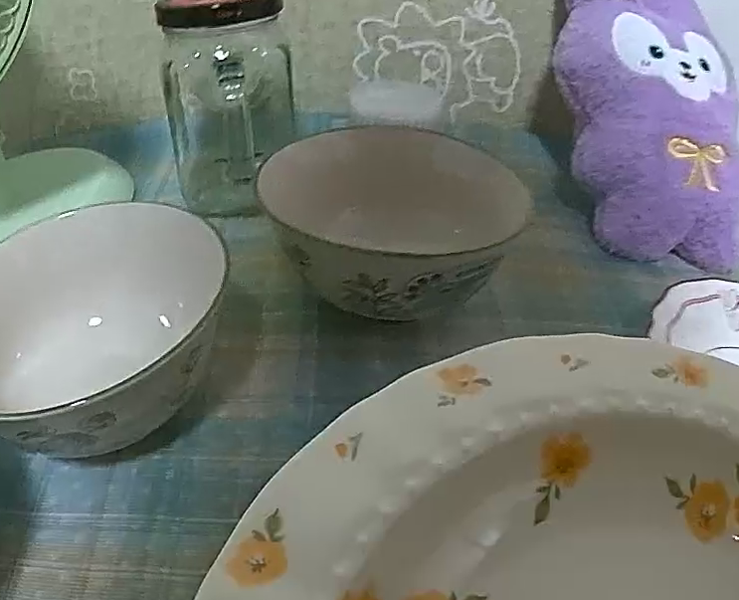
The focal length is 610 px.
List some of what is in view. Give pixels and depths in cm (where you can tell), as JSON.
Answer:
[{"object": "green checked tablecloth", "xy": [109, 514], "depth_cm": 21.1}, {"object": "dark lid", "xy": [220, 8], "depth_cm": 29.3}, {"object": "beaded ring", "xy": [567, 574]}, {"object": "purple plush rabbit", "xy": [666, 126], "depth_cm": 33.8}]

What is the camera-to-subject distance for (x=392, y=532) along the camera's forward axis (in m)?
0.114

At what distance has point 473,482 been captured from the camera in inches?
5.05

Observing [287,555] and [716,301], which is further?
[716,301]

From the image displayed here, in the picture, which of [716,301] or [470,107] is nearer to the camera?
[716,301]

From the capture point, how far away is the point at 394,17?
1.397ft

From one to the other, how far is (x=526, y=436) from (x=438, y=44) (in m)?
0.381

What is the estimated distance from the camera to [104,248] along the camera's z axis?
254 millimetres

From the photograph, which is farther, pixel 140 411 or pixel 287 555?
pixel 140 411

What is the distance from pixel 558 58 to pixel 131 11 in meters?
0.302

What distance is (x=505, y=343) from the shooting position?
0.153 meters

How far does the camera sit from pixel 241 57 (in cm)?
31.0

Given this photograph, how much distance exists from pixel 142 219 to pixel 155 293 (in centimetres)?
3.4

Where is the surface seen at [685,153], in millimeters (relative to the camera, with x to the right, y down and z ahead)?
(194, -102, 339)

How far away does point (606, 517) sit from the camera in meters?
0.137

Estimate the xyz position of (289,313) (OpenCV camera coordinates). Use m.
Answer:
(-0.039, 0.007, 0.305)

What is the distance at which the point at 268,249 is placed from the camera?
349 millimetres

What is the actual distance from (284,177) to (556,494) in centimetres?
20.2
